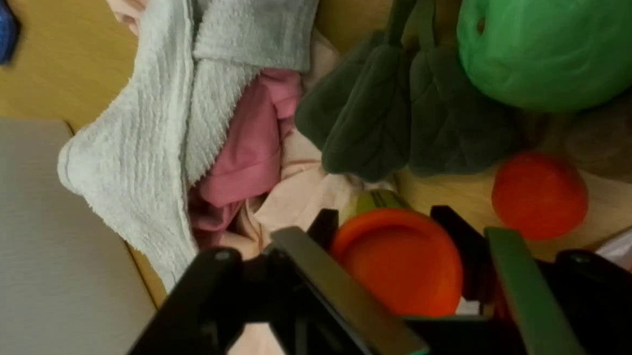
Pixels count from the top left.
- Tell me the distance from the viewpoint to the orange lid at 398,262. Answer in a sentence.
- The distance between the lens and the orange lid at 398,262 is 129 millimeters.
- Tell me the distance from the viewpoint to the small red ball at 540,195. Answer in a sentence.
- The distance between the lens and the small red ball at 540,195 is 199 millimeters.
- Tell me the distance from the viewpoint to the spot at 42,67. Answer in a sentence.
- The distance between the lens and the spot at 42,67 is 442 millimeters.
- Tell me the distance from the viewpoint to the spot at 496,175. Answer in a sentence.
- The distance between the lens and the spot at 496,175 is 225 millimeters.
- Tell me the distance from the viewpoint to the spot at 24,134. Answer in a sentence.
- The distance between the lens and the spot at 24,134 is 385 millimeters.
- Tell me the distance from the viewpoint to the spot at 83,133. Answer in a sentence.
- The distance between the lens and the spot at 83,133 is 285 millimeters.
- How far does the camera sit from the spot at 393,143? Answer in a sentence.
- From the lens, the spot at 393,143 is about 229 millimeters away.
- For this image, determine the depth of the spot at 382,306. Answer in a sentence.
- The spot at 382,306 lies at roughly 88 millimeters from the camera.
